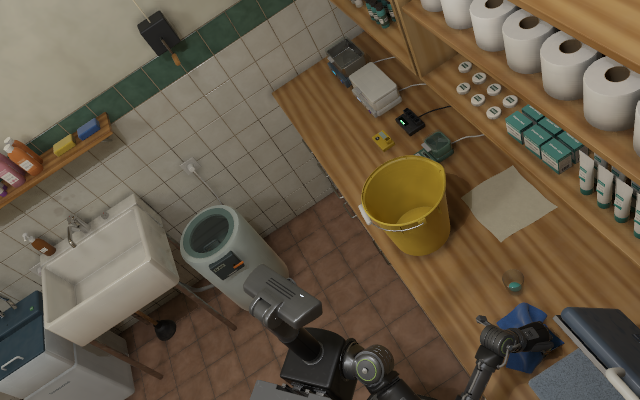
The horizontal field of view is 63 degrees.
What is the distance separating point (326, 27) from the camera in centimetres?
261.9

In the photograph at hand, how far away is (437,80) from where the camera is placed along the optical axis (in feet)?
5.48

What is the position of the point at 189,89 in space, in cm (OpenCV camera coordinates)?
(-62.8, -53.2, 252.8)

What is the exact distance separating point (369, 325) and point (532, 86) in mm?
1853

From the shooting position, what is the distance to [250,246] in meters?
2.74

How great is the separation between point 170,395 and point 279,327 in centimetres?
203.1

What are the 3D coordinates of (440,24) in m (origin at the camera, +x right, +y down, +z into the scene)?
(0.320, -0.466, 1.396)

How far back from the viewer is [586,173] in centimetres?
119.2

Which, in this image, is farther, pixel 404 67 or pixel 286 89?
pixel 286 89

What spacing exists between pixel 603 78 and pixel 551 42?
5.87 inches

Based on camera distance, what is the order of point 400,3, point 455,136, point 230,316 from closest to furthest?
point 400,3, point 455,136, point 230,316

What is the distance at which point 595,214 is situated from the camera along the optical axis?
1218mm

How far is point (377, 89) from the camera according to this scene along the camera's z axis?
226.8cm

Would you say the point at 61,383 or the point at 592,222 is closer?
the point at 592,222

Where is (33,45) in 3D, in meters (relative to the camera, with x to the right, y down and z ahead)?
(-1.164, -0.628, 2.134)

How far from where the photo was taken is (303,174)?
3.18m

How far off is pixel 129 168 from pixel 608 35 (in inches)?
92.02

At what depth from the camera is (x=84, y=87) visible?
91.49 inches

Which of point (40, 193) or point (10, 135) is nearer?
point (10, 135)

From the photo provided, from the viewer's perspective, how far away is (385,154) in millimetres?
2173

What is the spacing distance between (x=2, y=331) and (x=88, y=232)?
0.68 metres

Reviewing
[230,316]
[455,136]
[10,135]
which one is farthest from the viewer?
[230,316]

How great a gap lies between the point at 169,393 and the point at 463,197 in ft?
6.83
